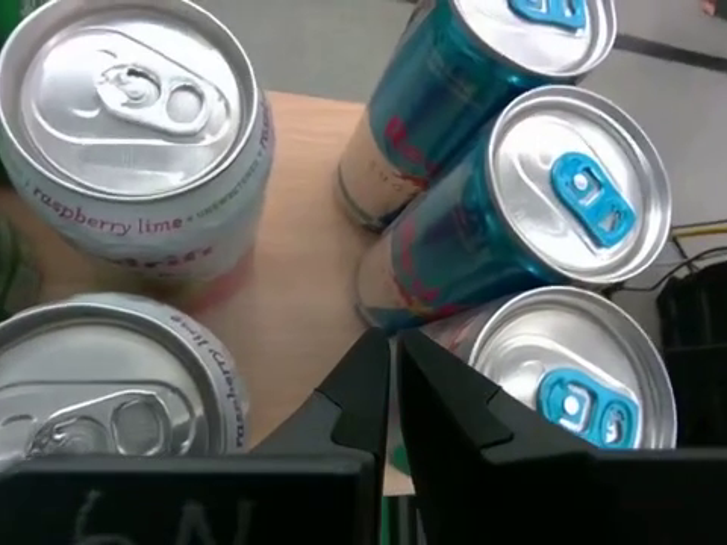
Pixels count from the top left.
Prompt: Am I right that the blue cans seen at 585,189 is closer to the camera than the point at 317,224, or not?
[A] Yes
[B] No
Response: A

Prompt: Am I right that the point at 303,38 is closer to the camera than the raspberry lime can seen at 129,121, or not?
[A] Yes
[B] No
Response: B

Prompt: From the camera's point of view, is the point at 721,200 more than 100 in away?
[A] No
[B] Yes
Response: A

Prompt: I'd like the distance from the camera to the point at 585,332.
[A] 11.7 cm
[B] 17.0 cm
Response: A

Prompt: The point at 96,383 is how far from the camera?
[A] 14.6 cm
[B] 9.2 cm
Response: B

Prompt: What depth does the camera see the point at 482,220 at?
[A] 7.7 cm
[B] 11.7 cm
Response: B

